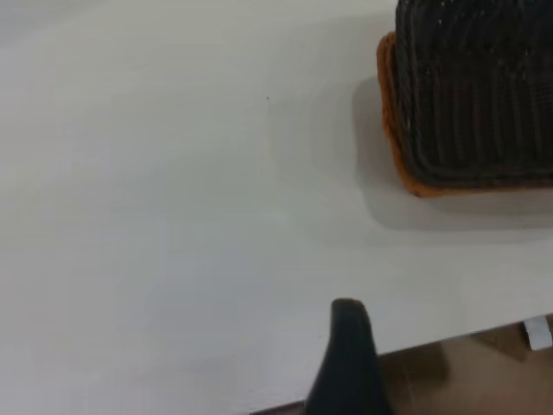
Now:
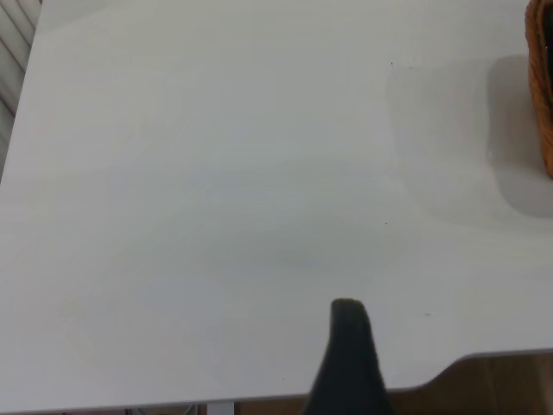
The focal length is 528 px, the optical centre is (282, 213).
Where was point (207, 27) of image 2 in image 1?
[80, 64]
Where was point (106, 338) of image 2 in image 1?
[26, 400]
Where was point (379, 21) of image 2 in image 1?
[250, 48]
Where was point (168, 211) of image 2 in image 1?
[67, 265]
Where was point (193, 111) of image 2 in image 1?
[78, 157]
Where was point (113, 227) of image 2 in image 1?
[14, 289]
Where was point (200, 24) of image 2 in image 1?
[72, 61]
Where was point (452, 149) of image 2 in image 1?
[326, 174]
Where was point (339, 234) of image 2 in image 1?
[234, 268]
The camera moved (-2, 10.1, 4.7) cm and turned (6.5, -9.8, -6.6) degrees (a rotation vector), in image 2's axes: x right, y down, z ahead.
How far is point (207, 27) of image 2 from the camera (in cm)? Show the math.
Match in image 1: (80, 64)
Lens distortion: small
Corrected for the turn = (80, 64) rotated by (-6.5, 9.8, 6.6) degrees = (195, 117)
Shift in y = 117 - 27 = 90 px
Pixels from centre = 117 - 213 = -96 px
Depth = (focal length * move down - pixels from centre * move ahead) / shift = (528 * 10.1 - (-96) * 4.7) / 90 = (5332.8 - (-451.2)) / 90 = 5784 / 90 = 64.3 cm
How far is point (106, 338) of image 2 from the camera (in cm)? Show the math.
Match in image 1: (26, 400)
Lens distortion: small
Corrected for the turn = (26, 400) rotated by (-6.5, 9.8, 6.6) degrees = (99, 429)
Shift in y = 429 - 338 = 91 px
Pixels from centre = 429 - 213 = 216 px
Depth = (focal length * move down - pixels from centre * move ahead) / shift = (528 * 10.1 - 216 * 4.7) / 91 = (5332.8 - 1015.2) / 91 = 4317.6 / 91 = 47.4 cm
